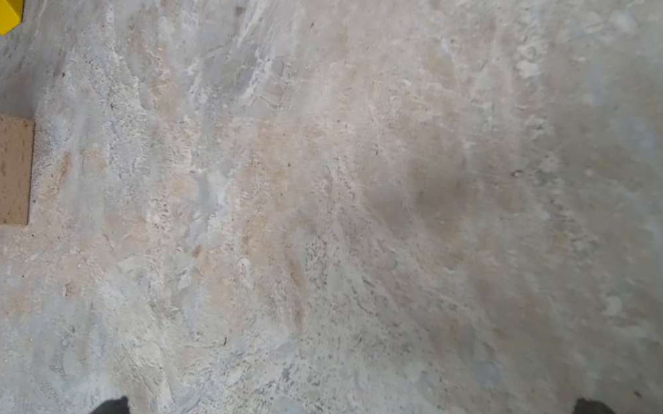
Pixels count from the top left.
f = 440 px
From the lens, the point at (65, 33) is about 26.4 cm away.
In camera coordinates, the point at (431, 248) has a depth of 12.8 cm.
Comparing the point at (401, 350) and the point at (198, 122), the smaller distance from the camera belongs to the point at (401, 350).
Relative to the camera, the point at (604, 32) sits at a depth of 10.7 cm.
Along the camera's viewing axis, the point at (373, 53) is 14.5 cm out.
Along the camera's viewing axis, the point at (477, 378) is 11.8 cm out.
